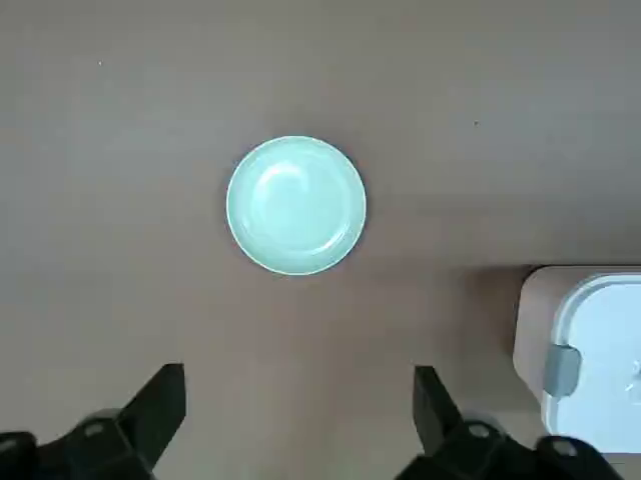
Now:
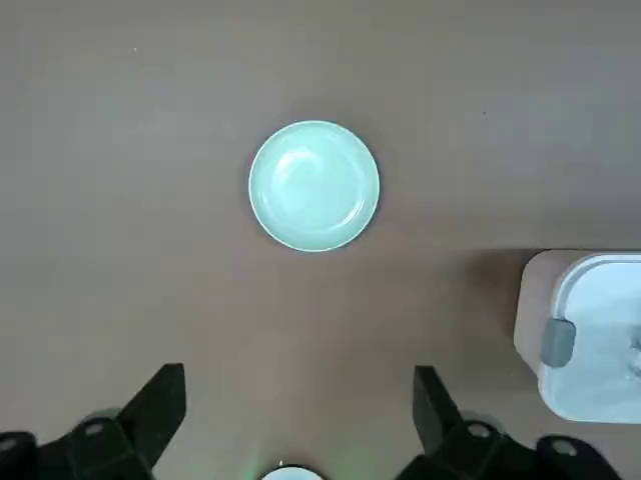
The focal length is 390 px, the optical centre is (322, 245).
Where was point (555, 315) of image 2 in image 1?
[558, 341]
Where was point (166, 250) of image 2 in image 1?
[141, 275]
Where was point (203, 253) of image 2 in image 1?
[181, 277]
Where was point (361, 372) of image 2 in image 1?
[352, 399]
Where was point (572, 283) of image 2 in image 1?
[575, 307]
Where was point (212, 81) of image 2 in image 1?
[186, 94]
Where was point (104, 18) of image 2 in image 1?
[66, 27]
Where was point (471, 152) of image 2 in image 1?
[463, 165]
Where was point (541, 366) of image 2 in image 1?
[544, 395]
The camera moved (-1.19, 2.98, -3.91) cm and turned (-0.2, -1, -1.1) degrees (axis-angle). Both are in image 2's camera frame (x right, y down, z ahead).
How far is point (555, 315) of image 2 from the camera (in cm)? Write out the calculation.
Match in image 1: (558, 341)
Lens distortion: small
Without the rotation = (558, 341) rotated by (0.2, 1, 1.1) degrees = (565, 345)
Shift in y = 345 − 315 = 30 px
Pixels from centre = 345 − 245 = 100 px
Depth = (focal length × move down − pixels from centre × move ahead) ÷ shift = (390 × 2.98 − 100 × (-3.91)) ÷ 30 = (1162.2 − (-391)) ÷ 30 = 1553.2 ÷ 30 = 51.8 cm
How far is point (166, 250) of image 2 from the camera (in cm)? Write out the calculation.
Match in image 1: (141, 275)
Lens distortion: small
Without the rotation = (141, 275) rotated by (0.2, 1, 1.1) degrees = (149, 270)
Shift in y = 270 − 250 = 20 px
Pixels from centre = 270 − 245 = 25 px
Depth = (focal length × move down − pixels from centre × move ahead) ÷ shift = (390 × 2.98 − 25 × (-3.91)) ÷ 20 = (1162.2 − (-97.75)) ÷ 20 = 1259.95 ÷ 20 = 63.0 cm
